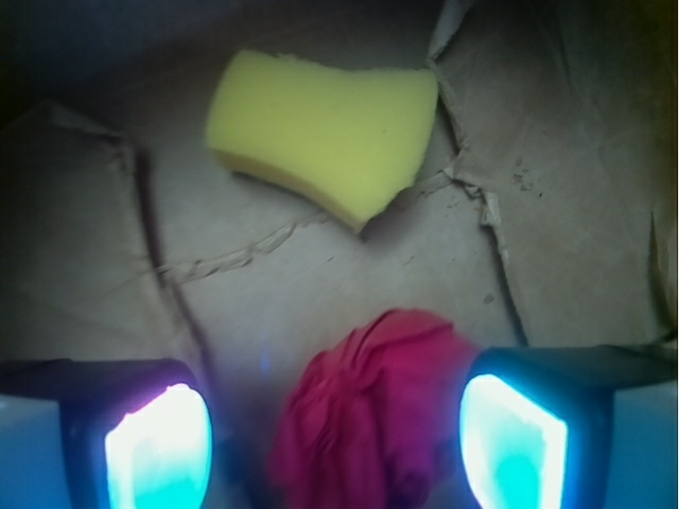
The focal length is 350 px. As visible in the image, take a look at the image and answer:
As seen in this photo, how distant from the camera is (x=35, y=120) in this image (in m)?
0.100

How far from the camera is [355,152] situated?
86mm

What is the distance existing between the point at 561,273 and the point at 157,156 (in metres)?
0.137

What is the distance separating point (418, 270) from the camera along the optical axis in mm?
112

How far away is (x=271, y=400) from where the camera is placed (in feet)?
0.340

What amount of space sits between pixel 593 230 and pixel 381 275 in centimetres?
7.9

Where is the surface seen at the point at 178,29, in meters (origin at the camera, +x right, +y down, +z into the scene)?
(-0.045, -0.072, 0.105)

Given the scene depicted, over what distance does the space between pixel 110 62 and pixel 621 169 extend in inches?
7.02

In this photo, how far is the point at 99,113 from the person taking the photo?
0.106 metres

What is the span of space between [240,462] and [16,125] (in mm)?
125

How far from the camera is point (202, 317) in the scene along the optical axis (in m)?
0.104

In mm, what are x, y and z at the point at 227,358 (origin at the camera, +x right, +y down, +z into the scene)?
(-28, 30, 104)

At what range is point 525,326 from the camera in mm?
112

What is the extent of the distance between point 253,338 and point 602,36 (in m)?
0.157

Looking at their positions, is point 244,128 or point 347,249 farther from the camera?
point 347,249

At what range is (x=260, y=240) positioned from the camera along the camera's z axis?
0.355 ft

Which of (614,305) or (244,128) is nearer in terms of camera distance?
(244,128)

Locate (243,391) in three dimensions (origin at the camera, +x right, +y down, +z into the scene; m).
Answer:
(-0.023, 0.040, 0.103)

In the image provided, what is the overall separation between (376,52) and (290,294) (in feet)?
0.277

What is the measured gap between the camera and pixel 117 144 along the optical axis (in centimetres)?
10.1
